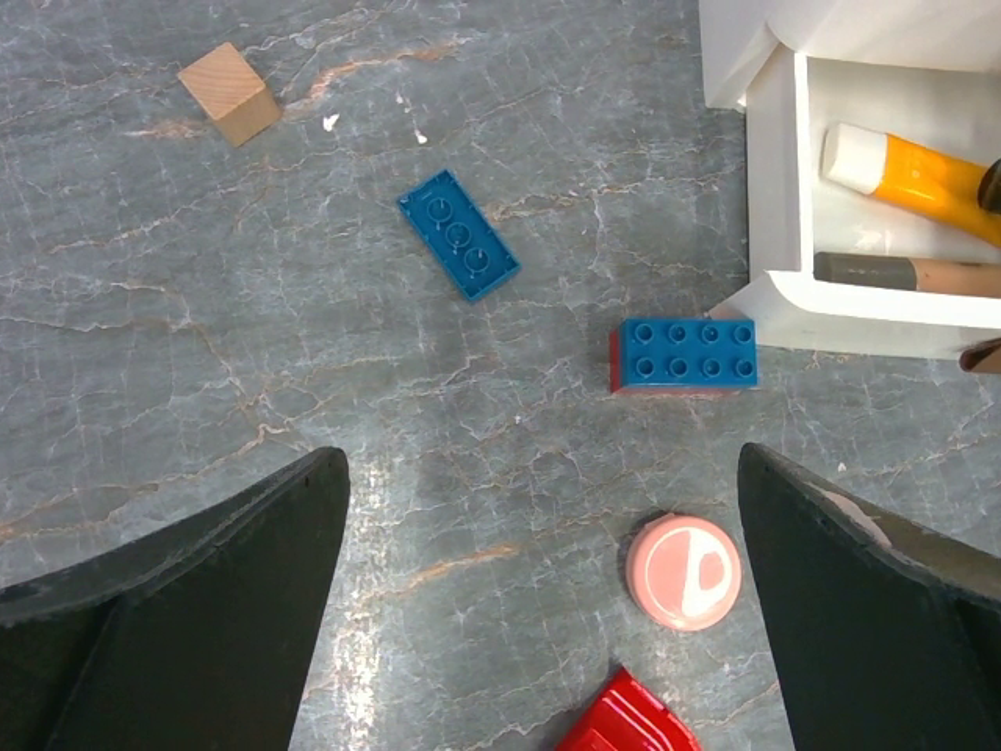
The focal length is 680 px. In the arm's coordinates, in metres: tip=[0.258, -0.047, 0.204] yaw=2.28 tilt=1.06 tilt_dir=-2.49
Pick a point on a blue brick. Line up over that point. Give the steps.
Blue brick: pixel (443, 215)
Where the gripper would land: (501, 483)
Gap right in the picture: about -0.032 m
Gap up in the picture: about 0.137 m
Picture right, in the arm's axes = (cos(yaw), sin(yaw)) = (cos(2.28), sin(2.28)) = (-0.651, 0.759)
Picture up, in the arm's axes = (-sin(yaw), cos(yaw)) = (-0.759, -0.651)
Move = gap right * picture right + gap up * picture up = -0.032 * (-0.651, 0.759) + 0.137 * (-0.759, -0.651) = (-0.083, -0.113) m
New position = tip + move = (0.258, -0.047) + (-0.083, -0.113) = (0.175, -0.160) m
Length of the move = sqrt((-0.083)^2 + (-0.113)^2) = 0.140 m
Already lined up (within 0.02 m)? 0.140 >= 0.02, so no
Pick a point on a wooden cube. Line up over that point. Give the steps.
Wooden cube: pixel (227, 86)
Where the gripper would land: (501, 483)
Gap right in the picture: about -0.134 m
Gap up in the picture: about 0.186 m
Picture right, in the arm's axes = (cos(yaw), sin(yaw)) = (cos(2.28), sin(2.28)) = (-0.651, 0.759)
Picture up, in the arm's axes = (-sin(yaw), cos(yaw)) = (-0.759, -0.651)
Move = gap right * picture right + gap up * picture up = -0.134 * (-0.651, 0.759) + 0.186 * (-0.759, -0.651) = (-0.054, -0.223) m
New position = tip + move = (0.258, -0.047) + (-0.054, -0.223) = (0.204, -0.270) m
Length of the move = sqrt((-0.054)^2 + (-0.223)^2) = 0.229 m
Already lined up (within 0.02 m)? 0.229 >= 0.02, so no
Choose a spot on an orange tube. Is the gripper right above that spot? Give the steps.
Orange tube: pixel (895, 171)
Where the gripper would land: (501, 483)
Gap right in the picture: about 0.202 m
Gap up in the picture: about 0.160 m
Picture right, in the arm's axes = (cos(yaw), sin(yaw)) = (cos(2.28), sin(2.28)) = (-0.651, 0.759)
Picture up, in the arm's axes = (-sin(yaw), cos(yaw)) = (-0.759, -0.651)
Move = gap right * picture right + gap up * picture up = 0.202 * (-0.651, 0.759) + 0.160 * (-0.759, -0.651) = (-0.253, 0.049) m
New position = tip + move = (0.258, -0.047) + (-0.253, 0.049) = (0.005, 0.002) m
Length of the move = sqrt((-0.253)^2 + 0.049^2) = 0.258 m
Lined up (within 0.02 m)? 0.258 >= 0.02, so no
